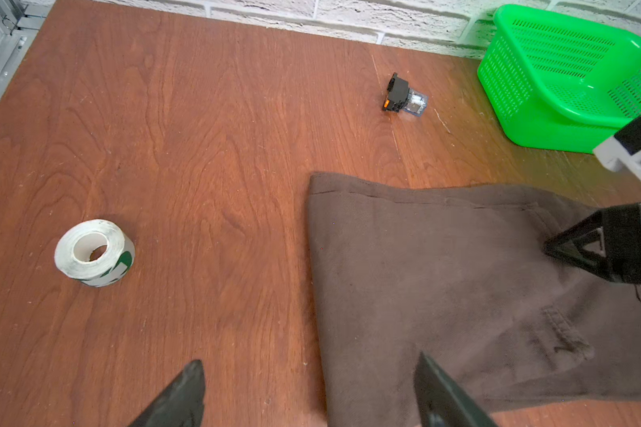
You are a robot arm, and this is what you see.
Would the fingertips go beyond being level with the cloth at 435,276 if the gripper moved 100 millimetres the way it points? Return JSON.
=> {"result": false}
Imagine someone sliding the tape roll over to the cloth at 435,276. Right or left, in the image? Return JSON.
=> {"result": "right"}
